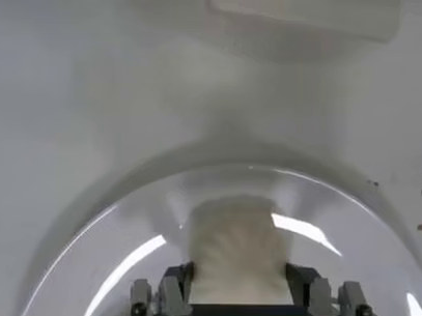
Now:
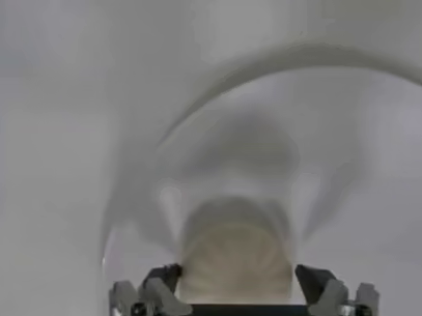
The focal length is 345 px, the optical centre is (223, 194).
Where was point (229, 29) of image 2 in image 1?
[124, 130]
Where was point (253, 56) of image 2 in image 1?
[150, 153]
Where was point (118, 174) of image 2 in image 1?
[23, 283]
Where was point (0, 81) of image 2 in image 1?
out of view
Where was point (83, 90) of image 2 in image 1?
out of view
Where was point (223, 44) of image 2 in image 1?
[119, 144]
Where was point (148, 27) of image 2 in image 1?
[42, 136]
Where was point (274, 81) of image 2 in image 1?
[166, 181]
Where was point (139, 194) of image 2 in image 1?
[39, 307]
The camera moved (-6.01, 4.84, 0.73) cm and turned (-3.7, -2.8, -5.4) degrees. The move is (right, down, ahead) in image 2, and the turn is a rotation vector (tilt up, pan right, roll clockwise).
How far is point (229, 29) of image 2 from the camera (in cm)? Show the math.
Same point in image 1: (124, 130)
Lens distortion: small
With the camera's turn undone = (124, 130) rotated by (3.7, 2.8, 5.4) degrees = (148, 99)
Parallax in x = 148 − 229 = -81 px
Pixels from centre = 148 − 223 = -75 px
Depth = (focal length × move right − pixels from centre × move ahead) / parallax = (345 × (-6.01) − (-75) × 0.73) / (-81) = (-2073.45 − (-54.75)) / (-81) = -2018.7 / (-81) = 24.9 cm
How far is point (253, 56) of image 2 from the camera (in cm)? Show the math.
Same point in image 1: (150, 153)
Lens distortion: small
With the camera's turn undone = (150, 153) rotated by (3.7, 2.8, 5.4) degrees = (172, 125)
Parallax in x = 172 − 253 = -81 px
Pixels from centre = 172 − 223 = -51 px
Depth = (focal length × move right − pixels from centre × move ahead) / parallax = (345 × (-6.01) − (-51) × 0.73) / (-81) = (-2073.45 − (-37.23)) / (-81) = -2036.22 / (-81) = 25.1 cm
